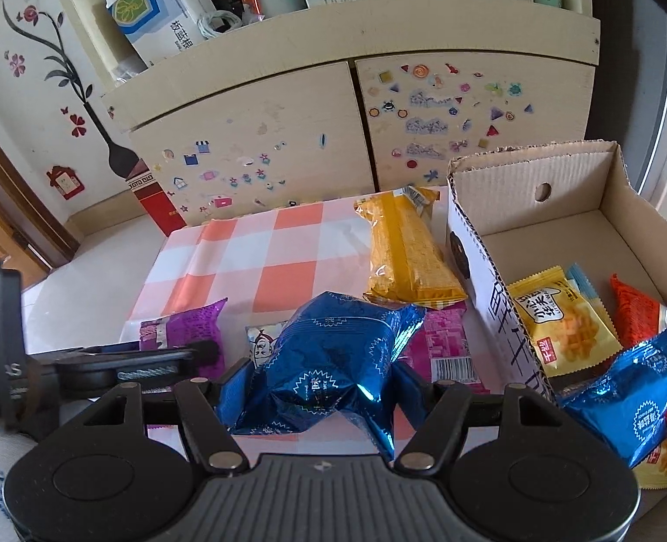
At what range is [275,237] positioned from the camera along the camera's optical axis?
0.347 metres

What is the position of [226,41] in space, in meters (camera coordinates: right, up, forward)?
(-0.096, 0.213, 0.232)

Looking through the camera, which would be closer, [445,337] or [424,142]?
[445,337]

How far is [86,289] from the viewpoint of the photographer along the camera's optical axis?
0.866 meters

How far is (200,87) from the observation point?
26.8 centimetres

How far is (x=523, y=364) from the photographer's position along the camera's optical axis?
150 millimetres

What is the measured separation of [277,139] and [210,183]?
0.351ft

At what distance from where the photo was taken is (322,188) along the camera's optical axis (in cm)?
37.0

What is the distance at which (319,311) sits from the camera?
5.48 inches

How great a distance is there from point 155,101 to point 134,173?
366mm

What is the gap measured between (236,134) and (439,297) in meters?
0.259

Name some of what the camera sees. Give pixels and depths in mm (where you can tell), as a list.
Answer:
- pink packet [444,346]: 192 mm
- yellow packet [558,315]: 166 mm
- blue foil bag [326,367]: 113 mm
- red packet [637,310]
- long orange-yellow packet [405,250]: 232 mm
- cardboard box [549,166]: 213 mm

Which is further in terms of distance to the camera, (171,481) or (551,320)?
(551,320)

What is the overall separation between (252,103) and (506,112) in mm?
258

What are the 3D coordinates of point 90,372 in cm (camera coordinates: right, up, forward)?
(-13.4, -5.4, 13.5)

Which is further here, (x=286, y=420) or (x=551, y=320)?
(x=551, y=320)

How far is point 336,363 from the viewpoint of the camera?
114 mm

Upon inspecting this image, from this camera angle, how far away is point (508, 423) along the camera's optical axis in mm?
64
